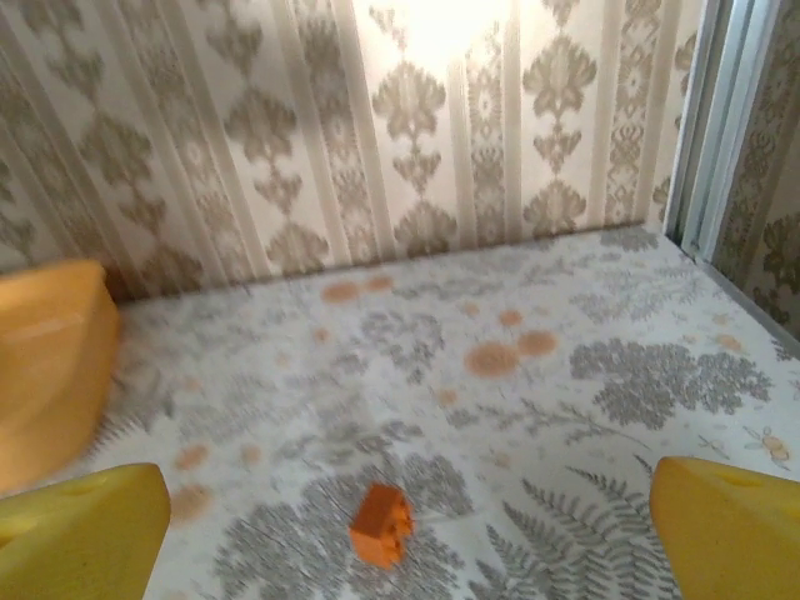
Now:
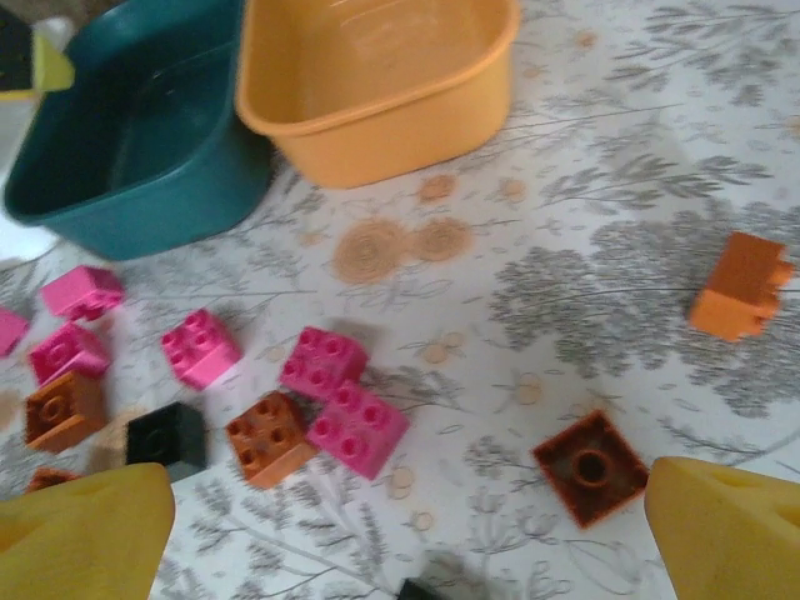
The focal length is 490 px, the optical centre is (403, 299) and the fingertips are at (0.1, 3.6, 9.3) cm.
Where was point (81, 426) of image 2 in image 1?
out of view
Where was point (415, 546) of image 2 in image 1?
out of view
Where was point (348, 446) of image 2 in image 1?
out of view
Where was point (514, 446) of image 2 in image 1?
out of view
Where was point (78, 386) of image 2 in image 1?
out of view
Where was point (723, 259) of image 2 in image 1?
[363, 505]
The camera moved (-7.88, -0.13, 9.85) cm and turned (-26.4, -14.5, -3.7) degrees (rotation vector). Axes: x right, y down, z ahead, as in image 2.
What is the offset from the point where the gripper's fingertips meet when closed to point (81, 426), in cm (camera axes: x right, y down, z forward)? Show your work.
Match in image 1: out of view, so can't triangulate
Depth by eye ≈ 26.1 cm
Right of the camera ≈ -17.4 cm
Down from the camera ≈ 6.9 cm
Offset = (right, down, depth) − fingertips = (-17.4, 6.9, 26.1) − (0.1, 3.6, 9.3) = (-17.5, 3.3, 16.8) cm
Between the fingers? no
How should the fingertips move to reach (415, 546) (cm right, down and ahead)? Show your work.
Match in image 1: out of view, so can't triangulate
Depth by eye ≈ 19.9 cm
Right of the camera = (x − centre x) × depth ÷ focal length = (415 − 403) × 19.9 ÷ 490 = 0.5 cm
Down from the camera = (y − centre y) × depth ÷ focal length = (546 − 299) × 19.9 ÷ 490 = 10.0 cm
Offset = (right, down, depth) − fingertips = (0.5, 10.0, 19.9) − (0.1, 3.6, 9.3) = (0.4, 6.4, 10.6) cm
Between the fingers? no
